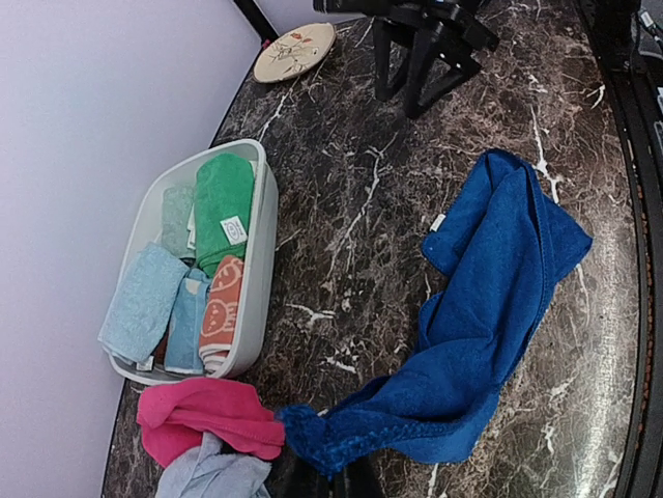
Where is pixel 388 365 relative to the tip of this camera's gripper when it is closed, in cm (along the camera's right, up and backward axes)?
(6.8, -6.9, -26.8)

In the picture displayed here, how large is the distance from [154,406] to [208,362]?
0.083 meters

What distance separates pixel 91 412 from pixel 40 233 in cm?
32.1

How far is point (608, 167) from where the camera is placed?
1.050 feet

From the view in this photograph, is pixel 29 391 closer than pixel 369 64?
Yes

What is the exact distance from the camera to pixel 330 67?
620mm

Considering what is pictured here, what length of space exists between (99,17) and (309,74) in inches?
16.63

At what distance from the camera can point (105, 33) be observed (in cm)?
46.9

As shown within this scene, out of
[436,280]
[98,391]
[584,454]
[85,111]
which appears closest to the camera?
[584,454]

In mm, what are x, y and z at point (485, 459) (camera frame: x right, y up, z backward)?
(156, -200, -276)

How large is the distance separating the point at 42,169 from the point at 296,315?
0.449 meters

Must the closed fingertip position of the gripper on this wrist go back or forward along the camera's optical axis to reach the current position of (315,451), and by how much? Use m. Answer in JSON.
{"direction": "back", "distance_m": 0.018}

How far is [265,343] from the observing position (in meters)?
0.440

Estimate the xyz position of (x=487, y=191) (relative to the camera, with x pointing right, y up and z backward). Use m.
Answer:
(0.190, 0.068, -0.378)

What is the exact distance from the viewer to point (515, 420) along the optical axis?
27.9 centimetres

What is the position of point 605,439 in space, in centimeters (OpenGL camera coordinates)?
(26.6, -17.7, -22.7)

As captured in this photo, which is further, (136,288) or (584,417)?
(136,288)

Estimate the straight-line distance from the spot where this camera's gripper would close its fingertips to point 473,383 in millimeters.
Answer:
227

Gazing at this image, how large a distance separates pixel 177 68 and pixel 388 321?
2.053 feet

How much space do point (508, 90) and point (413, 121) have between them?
14.9 centimetres

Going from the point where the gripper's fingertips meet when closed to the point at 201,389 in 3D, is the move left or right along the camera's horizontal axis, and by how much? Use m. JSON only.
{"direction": "left", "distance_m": 0.129}

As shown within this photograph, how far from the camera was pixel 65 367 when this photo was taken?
0.460 metres

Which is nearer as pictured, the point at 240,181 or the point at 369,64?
the point at 240,181

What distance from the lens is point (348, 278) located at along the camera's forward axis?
0.425 metres

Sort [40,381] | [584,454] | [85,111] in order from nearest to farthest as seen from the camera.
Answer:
[584,454] < [40,381] < [85,111]

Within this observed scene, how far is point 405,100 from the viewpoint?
274 millimetres

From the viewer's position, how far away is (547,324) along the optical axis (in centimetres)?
30.1
